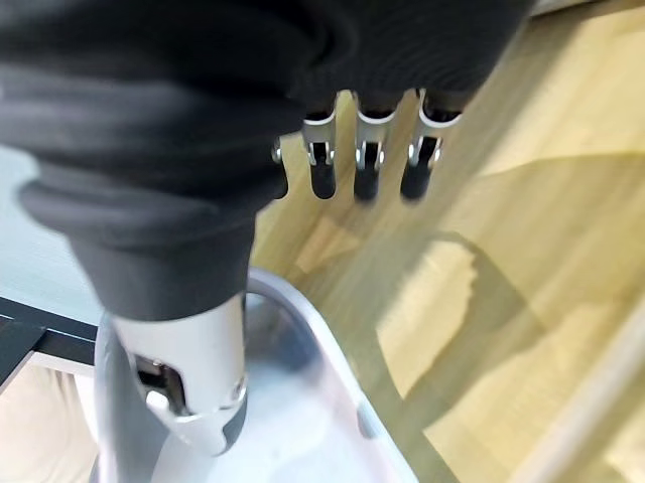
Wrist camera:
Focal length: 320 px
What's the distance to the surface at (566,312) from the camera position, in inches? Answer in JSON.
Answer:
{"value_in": 5.0}
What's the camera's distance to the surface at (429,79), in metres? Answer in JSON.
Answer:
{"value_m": 0.069}
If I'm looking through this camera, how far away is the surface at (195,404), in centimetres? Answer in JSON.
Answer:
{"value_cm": 8.5}
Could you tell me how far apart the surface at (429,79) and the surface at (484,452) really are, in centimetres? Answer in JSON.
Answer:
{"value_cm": 13.9}
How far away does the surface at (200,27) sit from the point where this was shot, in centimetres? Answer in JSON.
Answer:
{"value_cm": 4.3}
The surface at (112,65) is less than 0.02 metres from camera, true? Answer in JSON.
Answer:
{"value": false}
